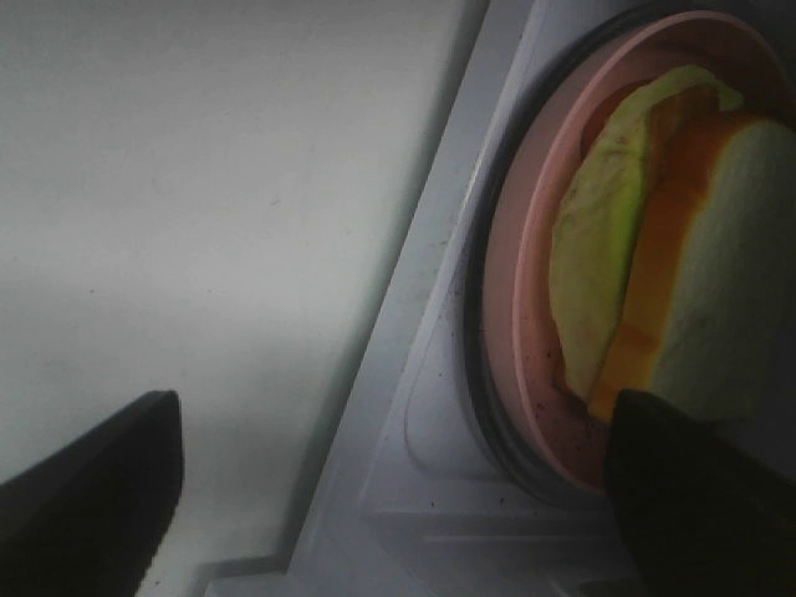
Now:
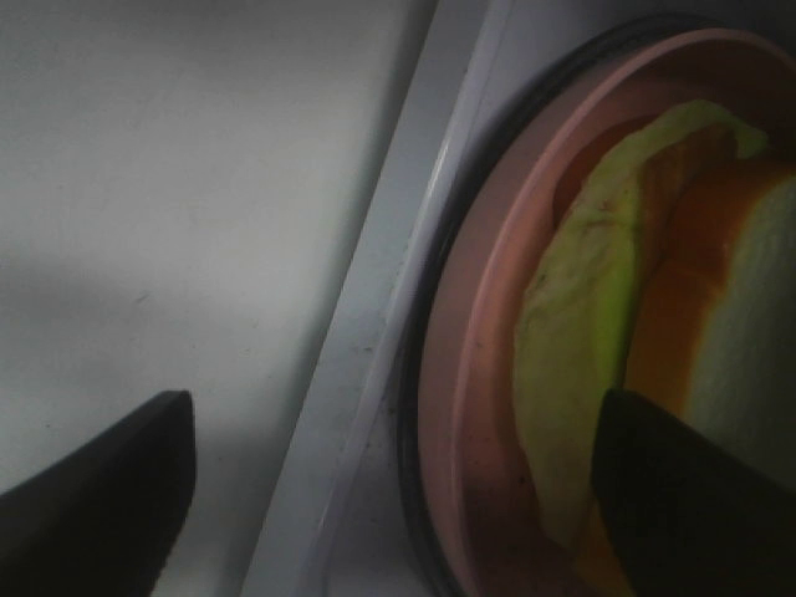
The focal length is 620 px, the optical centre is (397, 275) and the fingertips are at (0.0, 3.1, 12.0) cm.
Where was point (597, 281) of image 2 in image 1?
[613, 196]
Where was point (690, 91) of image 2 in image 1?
[686, 59]
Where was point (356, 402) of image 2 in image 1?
[433, 280]
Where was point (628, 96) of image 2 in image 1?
[639, 61]
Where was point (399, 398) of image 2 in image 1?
[464, 284]
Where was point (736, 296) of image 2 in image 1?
[714, 206]
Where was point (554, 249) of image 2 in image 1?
[583, 170]
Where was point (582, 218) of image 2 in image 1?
[604, 148]
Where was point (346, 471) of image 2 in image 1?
[424, 334]
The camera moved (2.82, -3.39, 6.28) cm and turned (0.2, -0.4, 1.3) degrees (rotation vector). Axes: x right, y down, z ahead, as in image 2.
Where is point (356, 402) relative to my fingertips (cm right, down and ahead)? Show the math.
In image 1: (433, 280)
Lens distortion: small
With the camera's turn undone = (433, 280) rotated by (-0.2, 0.4, -1.3) degrees = (437, 281)
Parallax in y = 281 - 402 = -121 px
Pixels from centre = 281 - 275 = 6 px
Depth = (focal length * move down - pixels from centre * move ahead) / parallax = (620 * (-3.39) - 6 * 6.28) / (-121) = (-2101.8 - 37.68) / (-121) = -2139.48 / (-121) = 17.7 cm
Right of the camera = (x - centre x) * depth / focal length = (356 - 397) * 17.7 / 620 = -1.2 cm
Down from the camera = (y - centre y) * depth / focal length = (402 - 275) * 17.7 / 620 = 3.6 cm
From the fingertips = (right, down, depth) - fingertips = (-1.2, 3.6, 17.7) - (0.0, 3.1, 12.0) = (-1.2, 0.5, 5.7) cm
Between the fingers? no
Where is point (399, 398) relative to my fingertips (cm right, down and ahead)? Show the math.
In image 1: (464, 284)
Lens distortion: small
With the camera's turn undone = (464, 284) rotated by (-0.2, 0.4, -1.3) degrees = (469, 285)
Parallax in y = 285 - 398 = -113 px
Pixels from centre = 285 - 275 = 10 px
Depth = (focal length * move down - pixels from centre * move ahead) / parallax = (620 * (-3.39) - 10 * 6.28) / (-113) = (-2101.8 - 62.8) / (-113) = -2164.6 / (-113) = 19.2 cm
Right of the camera = (x - centre x) * depth / focal length = (399 - 397) * 19.2 / 620 = 0.1 cm
Down from the camera = (y - centre y) * depth / focal length = (398 - 275) * 19.2 / 620 = 3.8 cm
From the fingertips = (right, down, depth) - fingertips = (0.1, 3.8, 19.2) - (0.0, 3.1, 12.0) = (0.1, 0.7, 7.2) cm
Between the fingers? no
